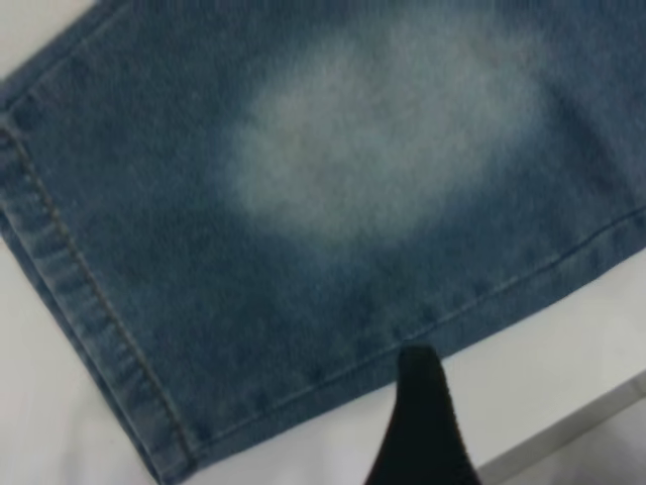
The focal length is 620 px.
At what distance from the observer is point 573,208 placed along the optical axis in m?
0.275

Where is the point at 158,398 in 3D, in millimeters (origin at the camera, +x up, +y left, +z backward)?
(-58, 67, -242)

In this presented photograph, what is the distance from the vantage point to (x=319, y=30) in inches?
9.75

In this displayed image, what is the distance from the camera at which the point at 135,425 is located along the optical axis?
9.71 inches

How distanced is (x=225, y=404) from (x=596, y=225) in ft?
0.584

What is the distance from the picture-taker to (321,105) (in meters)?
0.251

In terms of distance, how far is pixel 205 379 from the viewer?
9.68 inches

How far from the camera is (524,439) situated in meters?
0.285

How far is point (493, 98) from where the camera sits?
0.266 metres

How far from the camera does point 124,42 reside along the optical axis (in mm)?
236

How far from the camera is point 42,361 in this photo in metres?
0.246

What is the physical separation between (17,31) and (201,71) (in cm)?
6.6

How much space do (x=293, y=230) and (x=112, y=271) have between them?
0.235ft

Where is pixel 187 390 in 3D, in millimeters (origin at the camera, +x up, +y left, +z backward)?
(-56, 56, -243)

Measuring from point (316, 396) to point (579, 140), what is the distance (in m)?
0.160

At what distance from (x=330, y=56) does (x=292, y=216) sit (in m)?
0.066

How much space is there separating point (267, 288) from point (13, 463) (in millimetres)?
120

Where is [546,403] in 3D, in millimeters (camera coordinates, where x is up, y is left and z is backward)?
(-71, -99, -286)
